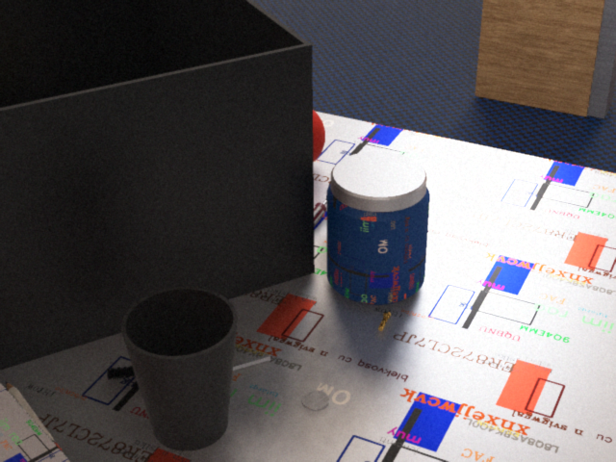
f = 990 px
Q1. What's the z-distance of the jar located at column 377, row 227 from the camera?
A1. 80.8 cm.

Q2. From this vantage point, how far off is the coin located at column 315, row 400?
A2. 75.6 cm.

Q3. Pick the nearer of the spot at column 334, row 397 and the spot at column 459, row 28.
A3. The spot at column 334, row 397.

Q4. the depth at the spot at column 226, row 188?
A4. 80.9 cm.

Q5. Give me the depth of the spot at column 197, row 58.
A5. 102.2 cm.

